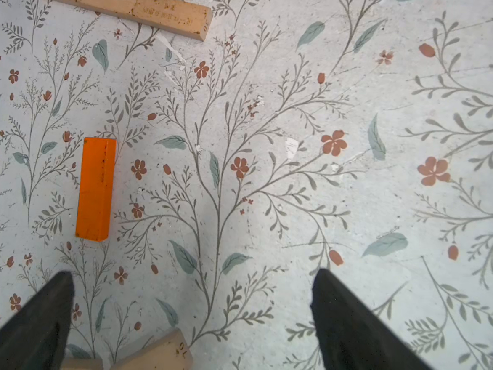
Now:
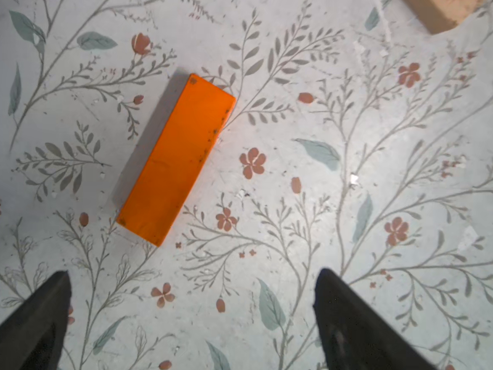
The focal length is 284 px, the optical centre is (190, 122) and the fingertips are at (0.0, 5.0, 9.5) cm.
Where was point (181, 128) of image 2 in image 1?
[88, 168]
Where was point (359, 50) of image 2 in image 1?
[168, 74]
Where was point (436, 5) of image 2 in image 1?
[184, 30]
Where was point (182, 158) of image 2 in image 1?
[94, 184]
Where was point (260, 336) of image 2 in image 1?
[186, 281]
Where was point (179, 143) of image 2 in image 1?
[90, 177]
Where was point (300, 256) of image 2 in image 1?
[188, 213]
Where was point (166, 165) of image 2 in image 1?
[89, 192]
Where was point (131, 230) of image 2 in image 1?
[90, 240]
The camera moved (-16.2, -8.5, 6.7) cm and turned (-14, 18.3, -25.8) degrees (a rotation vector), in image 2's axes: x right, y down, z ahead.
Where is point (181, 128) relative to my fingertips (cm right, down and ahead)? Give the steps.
In image 1: (88, 168)
Lens distortion: small
With the camera's turn undone = (88, 168) rotated by (14, -18.3, 25.8) degrees = (-27, 19)
Parallax in x = -27 - 181 = -208 px
Pixels from centre = -27 - 190 = -217 px
Depth = (focal length × move right - pixels from centre × move ahead) / parallax = (284 × (-16.2) - (-217) × 6.7) / (-208) = (-4600.8 - (-1453.9)) / (-208) = -3146.9 / (-208) = 15.1 cm
Right of the camera = (x - centre x) × depth / focal length = (181 - 190) × 15.1 / 284 = -0.5 cm
Down from the camera = (y - centre y) × depth / focal length = (128 - 122) × 15.1 / 284 = 0.3 cm
Offset = (right, down, depth) - fingertips = (-0.5, 0.3, 15.1) - (0.0, 5.0, 9.5) = (-0.5, -4.7, 5.6) cm
Between the fingers? no
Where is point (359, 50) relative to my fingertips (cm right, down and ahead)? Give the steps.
In image 1: (168, 74)
Lens distortion: small
With the camera's turn undone = (168, 74) rotated by (14, -18.3, 25.8) degrees = (113, -34)
Parallax in x = 113 - 359 = -246 px
Pixels from centre = 113 - 190 = -77 px
Depth = (focal length × move right - pixels from centre × move ahead) / parallax = (284 × (-16.2) - (-77) × 6.7) / (-246) = (-4600.8 - (-515.9)) / (-246) = -4084.9 / (-246) = 16.6 cm
Right of the camera ≈ 9.9 cm
Down from the camera ≈ -4.0 cm
Offset = (right, down, depth) - fingertips = (9.9, -4.0, 16.6) - (0.0, 5.0, 9.5) = (9.9, -9.0, 7.1) cm
Between the fingers? no
